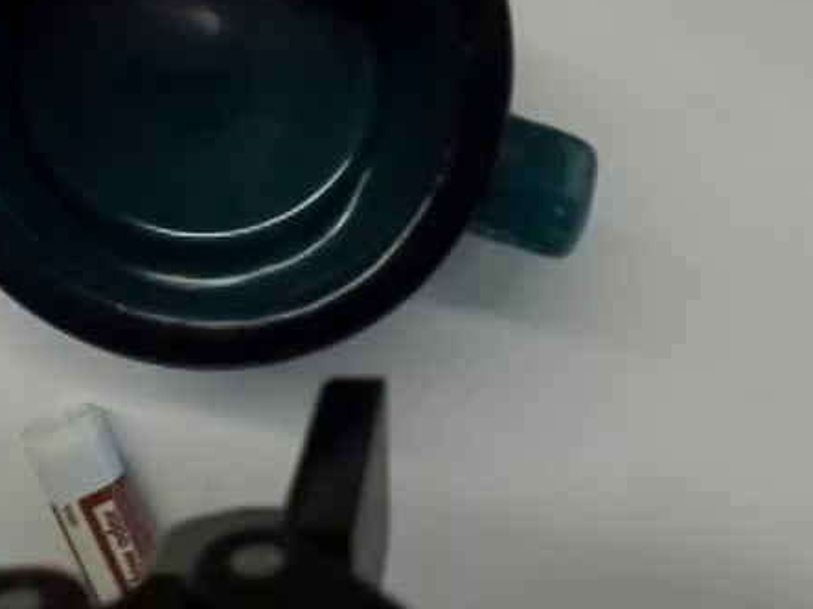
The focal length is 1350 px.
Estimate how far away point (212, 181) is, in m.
0.292
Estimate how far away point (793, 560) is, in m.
0.375
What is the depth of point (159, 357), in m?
0.241
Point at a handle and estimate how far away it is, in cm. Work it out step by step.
Location: (541, 184)
Edges: (519, 247), (561, 131)
Size in the image = sqrt((561 - 519)**2 + (247 - 131)**2) = 123 px
True size ~ 2.4 cm
Depth = focal length * true size / size in the image = 1350 * 2.4 / 123 = 26.3 cm
